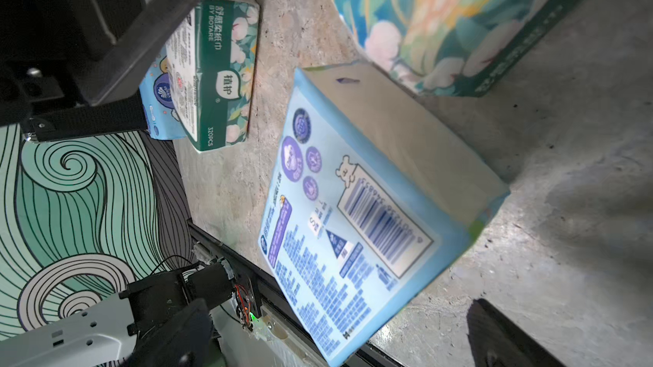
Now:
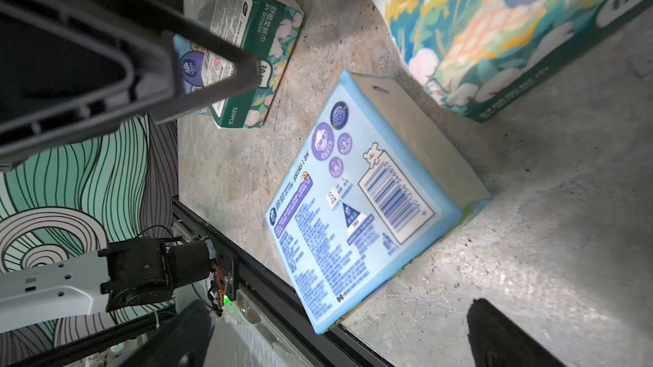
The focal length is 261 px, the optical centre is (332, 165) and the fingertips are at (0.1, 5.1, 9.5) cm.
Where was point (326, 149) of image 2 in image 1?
[296, 168]
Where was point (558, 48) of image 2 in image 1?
out of view
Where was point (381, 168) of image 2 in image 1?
[359, 186]
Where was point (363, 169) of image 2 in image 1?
[338, 188]
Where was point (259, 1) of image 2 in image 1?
[201, 4]
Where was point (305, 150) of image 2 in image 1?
[277, 169]
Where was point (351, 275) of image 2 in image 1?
[352, 311]
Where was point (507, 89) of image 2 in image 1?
[507, 50]
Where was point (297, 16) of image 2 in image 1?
[251, 11]
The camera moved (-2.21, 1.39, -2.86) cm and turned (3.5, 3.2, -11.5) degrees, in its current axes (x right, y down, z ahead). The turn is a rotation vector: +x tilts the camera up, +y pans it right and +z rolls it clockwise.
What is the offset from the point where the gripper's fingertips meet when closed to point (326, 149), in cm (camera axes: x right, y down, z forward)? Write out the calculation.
In image 1: (296, 168)
Lens distortion: small
With the camera's turn undone = (296, 168) rotated by (-3.5, -3.2, 11.5) degrees = (280, 175)
Parallax in x = 280 - 326 = -46 px
Pixels from centre = 280 - 332 = -52 px
Depth = (focal length · move right - pixels from centre · move ahead) / parallax = (261 · (-2.21) - (-52) · (-2.86)) / (-46) = (-576.81 - 148.72) / (-46) = -725.53 / (-46) = 15.8 cm
Right of the camera = (x - centre x) · depth / focal length = (326 - 332) · 15.8 / 261 = -0.4 cm
Down from the camera = (y - centre y) · depth / focal length = (149 - 165) · 15.8 / 261 = -1.0 cm
Offset = (right, down, depth) - fingertips = (-0.4, -1.0, 15.8) - (0.1, 5.1, 9.5) = (-0.5, -6.1, 6.3) cm
Between the fingers? no
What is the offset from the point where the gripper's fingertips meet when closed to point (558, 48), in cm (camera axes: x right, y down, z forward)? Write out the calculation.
In image 1: out of view, so can't triangulate
Depth by eye ≈ 10.3 cm
Right of the camera ≈ 8.9 cm
Down from the camera ≈ -4.4 cm
Offset = (right, down, depth) - fingertips = (8.9, -4.4, 10.3) - (0.1, 5.1, 9.5) = (8.8, -9.5, 0.8) cm
Between the fingers? no
